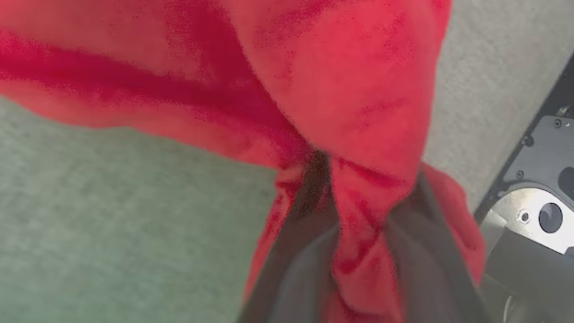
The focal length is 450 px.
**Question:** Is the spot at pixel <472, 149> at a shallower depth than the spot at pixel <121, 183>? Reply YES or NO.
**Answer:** NO

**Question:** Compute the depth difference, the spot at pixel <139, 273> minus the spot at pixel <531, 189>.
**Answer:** -254 mm

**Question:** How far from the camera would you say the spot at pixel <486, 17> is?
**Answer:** 119 mm

